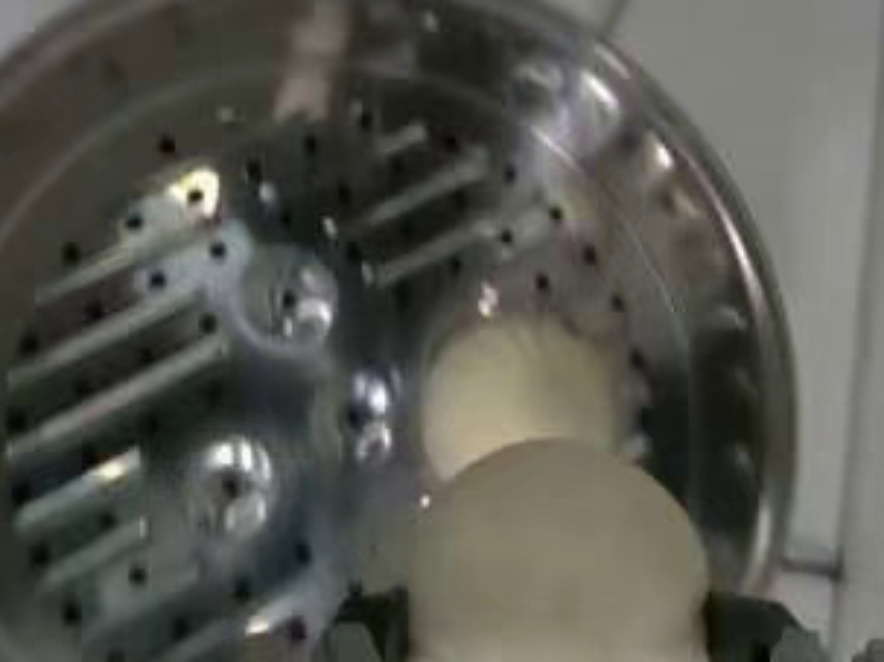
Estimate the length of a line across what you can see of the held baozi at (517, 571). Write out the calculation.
True size ≈ 7.1 cm
Edge pixels: (409, 571), (704, 571)
Size in the image = 704 - 409 = 295 px
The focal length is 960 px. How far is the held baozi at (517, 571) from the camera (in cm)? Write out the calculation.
Depth = focal length * true size / size in the image = 960 * 7.1 / 295 = 23.1 cm
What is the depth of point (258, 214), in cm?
36.8
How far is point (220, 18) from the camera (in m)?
0.329
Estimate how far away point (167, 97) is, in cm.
36.0
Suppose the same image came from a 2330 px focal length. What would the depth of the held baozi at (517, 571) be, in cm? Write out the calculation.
Depth = focal length * true size / size in the image = 2330 * 7.1 / 295 = 56.1 cm
